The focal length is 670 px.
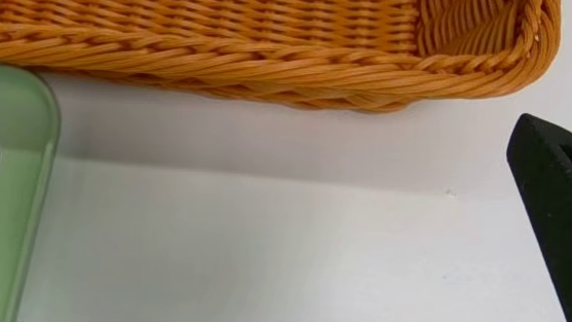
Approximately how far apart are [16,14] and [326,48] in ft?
0.61

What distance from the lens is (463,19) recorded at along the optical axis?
31.6 cm

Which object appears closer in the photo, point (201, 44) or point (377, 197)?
point (201, 44)

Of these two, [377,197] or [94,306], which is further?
[377,197]

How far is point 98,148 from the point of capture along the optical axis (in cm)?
33.2

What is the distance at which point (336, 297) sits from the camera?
0.31m

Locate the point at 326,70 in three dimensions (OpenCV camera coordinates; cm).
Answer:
(1.4, -3.4, 25.6)

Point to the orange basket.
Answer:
(198, 60)

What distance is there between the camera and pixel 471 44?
29.8 cm

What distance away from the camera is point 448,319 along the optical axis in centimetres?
31.1

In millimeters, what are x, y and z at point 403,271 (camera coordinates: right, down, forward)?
(53, 51, 319)

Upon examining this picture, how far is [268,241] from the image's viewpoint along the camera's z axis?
319 mm

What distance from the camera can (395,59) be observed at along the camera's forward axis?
25.8 cm

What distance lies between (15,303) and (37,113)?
98 millimetres

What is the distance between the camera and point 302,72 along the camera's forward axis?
257mm

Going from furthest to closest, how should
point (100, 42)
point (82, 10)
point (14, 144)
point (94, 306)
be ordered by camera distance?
point (82, 10) > point (14, 144) > point (94, 306) > point (100, 42)

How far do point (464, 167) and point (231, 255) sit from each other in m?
0.12

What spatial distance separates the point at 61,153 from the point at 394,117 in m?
0.17
